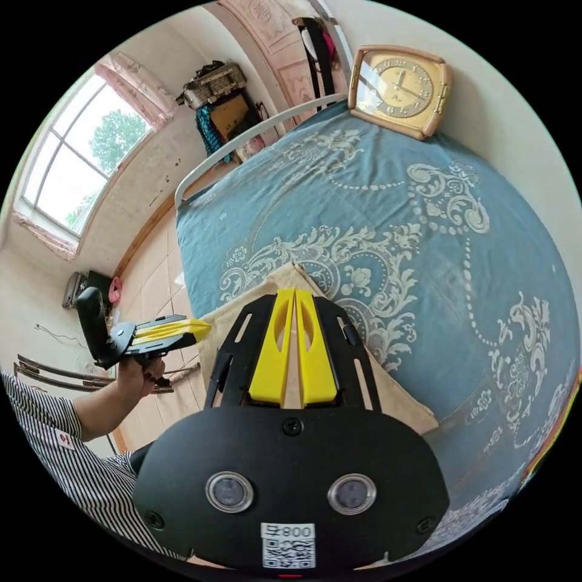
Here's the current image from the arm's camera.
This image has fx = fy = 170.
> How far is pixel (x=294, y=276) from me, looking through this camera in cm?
Roughly 30.2 cm.
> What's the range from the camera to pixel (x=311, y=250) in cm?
Estimated at 35.9 cm.
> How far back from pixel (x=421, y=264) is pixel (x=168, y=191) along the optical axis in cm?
183.2 cm.
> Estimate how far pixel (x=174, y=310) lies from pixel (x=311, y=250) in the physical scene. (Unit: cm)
The distance is about 163.0 cm.
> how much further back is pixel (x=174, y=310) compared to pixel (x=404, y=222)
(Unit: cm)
by 112.7 cm
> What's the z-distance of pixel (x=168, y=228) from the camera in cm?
Pixel (x=168, y=228) sits about 206.6 cm away.
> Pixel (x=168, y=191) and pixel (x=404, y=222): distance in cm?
Roughly 336.7 cm.
